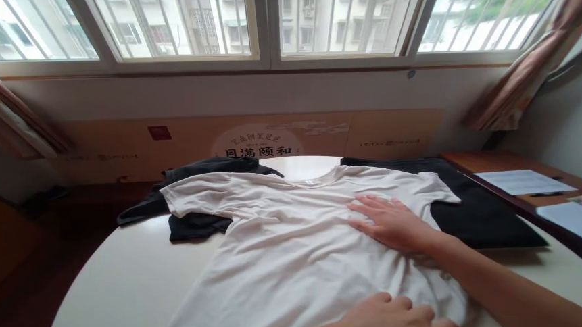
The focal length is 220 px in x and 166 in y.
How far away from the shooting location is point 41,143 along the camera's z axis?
107.2cm

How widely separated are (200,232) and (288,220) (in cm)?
16.8

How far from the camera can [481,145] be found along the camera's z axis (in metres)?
1.564

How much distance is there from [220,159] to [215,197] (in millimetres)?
153

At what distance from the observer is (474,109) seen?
138.9 centimetres

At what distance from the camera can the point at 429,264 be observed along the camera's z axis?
1.001ft

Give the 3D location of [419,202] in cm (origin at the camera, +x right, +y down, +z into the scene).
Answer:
(25.0, 10.3, 42.3)

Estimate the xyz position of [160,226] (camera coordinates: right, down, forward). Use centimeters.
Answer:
(-25.6, 16.3, 39.4)

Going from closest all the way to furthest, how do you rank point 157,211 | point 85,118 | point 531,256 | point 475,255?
point 475,255
point 531,256
point 157,211
point 85,118

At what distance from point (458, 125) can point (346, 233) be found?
1544mm

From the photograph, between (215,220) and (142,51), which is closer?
(215,220)

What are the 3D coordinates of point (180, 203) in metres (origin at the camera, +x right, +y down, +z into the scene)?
(-0.228, 0.109, 0.427)

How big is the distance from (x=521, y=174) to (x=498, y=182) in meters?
0.206

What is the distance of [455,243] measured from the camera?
284 millimetres

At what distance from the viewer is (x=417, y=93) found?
134.0 centimetres

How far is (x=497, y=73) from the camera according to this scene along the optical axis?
129.7 centimetres

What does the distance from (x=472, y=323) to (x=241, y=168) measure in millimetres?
510

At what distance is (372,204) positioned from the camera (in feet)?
1.360

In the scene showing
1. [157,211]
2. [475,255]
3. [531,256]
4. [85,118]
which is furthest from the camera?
[85,118]

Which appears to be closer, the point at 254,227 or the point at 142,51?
the point at 254,227

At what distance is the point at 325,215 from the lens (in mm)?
419

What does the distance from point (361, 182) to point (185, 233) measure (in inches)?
15.94

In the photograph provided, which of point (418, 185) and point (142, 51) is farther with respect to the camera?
point (142, 51)
